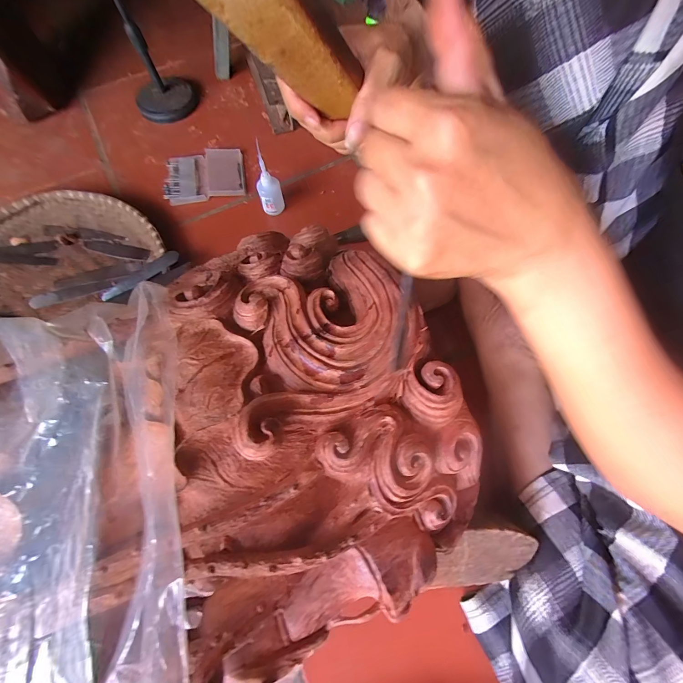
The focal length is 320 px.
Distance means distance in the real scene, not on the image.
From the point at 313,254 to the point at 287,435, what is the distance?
150mm

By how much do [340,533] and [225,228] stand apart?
0.50 metres

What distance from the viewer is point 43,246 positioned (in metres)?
0.50

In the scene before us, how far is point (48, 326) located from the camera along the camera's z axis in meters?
0.21

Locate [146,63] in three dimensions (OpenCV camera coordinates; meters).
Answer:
(-0.330, -0.471, 0.540)

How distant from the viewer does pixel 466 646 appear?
1.150ft

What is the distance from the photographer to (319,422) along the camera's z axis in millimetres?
212

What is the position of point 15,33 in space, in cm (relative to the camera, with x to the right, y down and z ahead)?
(-57.4, -54.2, 56.1)

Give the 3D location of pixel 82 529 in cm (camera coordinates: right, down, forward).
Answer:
(-12.7, 9.2, 15.6)

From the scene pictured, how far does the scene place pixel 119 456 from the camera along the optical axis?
0.22 m

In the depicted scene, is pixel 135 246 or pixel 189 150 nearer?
pixel 135 246

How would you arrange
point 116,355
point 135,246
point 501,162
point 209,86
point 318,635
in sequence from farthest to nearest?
point 209,86 > point 135,246 > point 116,355 > point 318,635 > point 501,162

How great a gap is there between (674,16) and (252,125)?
615 millimetres

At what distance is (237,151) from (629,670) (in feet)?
2.53

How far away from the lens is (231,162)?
563 millimetres

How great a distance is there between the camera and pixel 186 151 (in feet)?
1.94

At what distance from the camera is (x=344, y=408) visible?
8.50 inches

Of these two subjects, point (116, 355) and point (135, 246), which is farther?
point (135, 246)

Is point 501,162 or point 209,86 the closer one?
point 501,162

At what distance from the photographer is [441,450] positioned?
0.22m

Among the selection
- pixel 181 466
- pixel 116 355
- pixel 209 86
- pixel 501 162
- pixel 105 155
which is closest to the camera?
pixel 501 162

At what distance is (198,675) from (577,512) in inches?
12.62

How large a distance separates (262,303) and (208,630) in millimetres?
202
